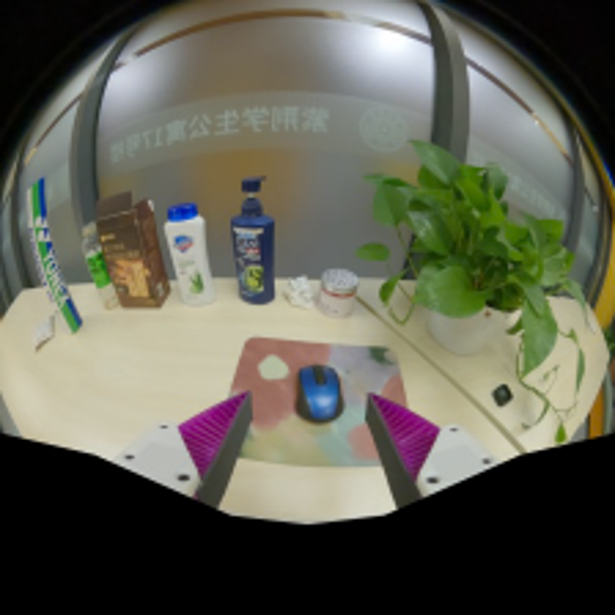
Query: Quick one: depth of the spot at pixel x=421, y=440?
Result: Around 0.09 m
Query: I need to know if the spot at pixel x=435, y=421 is closer than 0.62 m to the camera.
Result: Yes
Query: Is it more than 0.2 m from the camera to the spot at pixel x=163, y=372?
Result: Yes
Query: How much distance separates the camera from the spot at pixel x=404, y=212?
Result: Around 0.33 m
Query: dist the spot at pixel x=116, y=204 to the spot at pixel x=435, y=421?
Result: Around 0.64 m
Query: Please tell me the depth of the spot at pixel x=146, y=385 as seen from the camera.
Result: Around 0.30 m
Query: Please determine how far apart the spot at pixel x=163, y=372 and the spot at pixel x=404, y=212 are.
Result: Around 0.46 m
Query: what is distance of the spot at pixel x=295, y=341 to the camera
Result: Around 0.40 m
